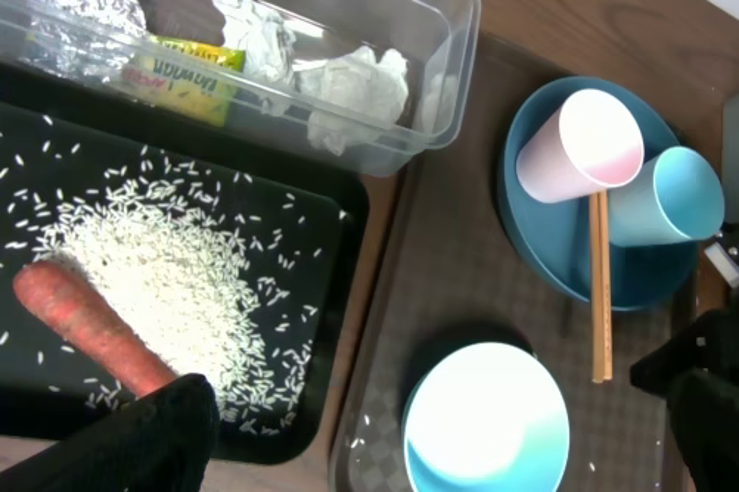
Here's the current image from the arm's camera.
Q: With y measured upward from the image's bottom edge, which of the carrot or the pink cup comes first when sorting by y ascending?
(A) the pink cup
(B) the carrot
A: (B)
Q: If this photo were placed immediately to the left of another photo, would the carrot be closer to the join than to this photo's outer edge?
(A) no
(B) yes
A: (A)
